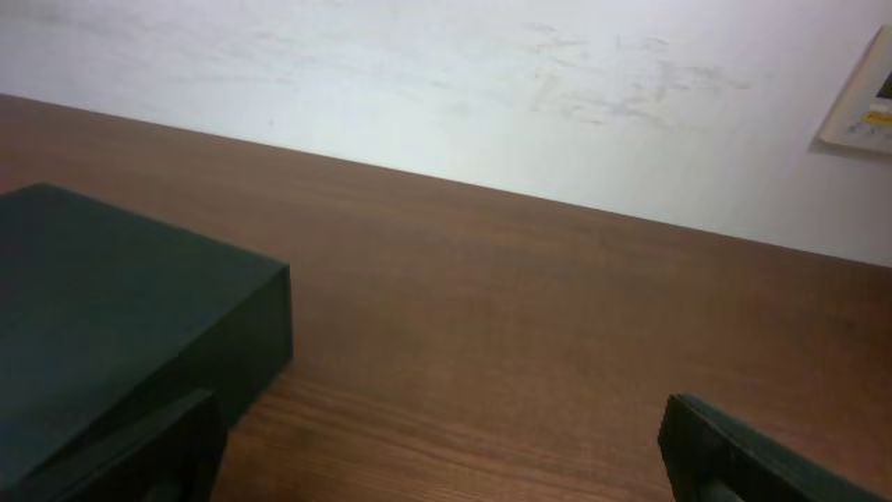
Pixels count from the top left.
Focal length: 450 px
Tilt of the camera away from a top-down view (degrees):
58°
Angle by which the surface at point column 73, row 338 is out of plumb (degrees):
89°
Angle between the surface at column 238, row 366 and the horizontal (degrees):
90°
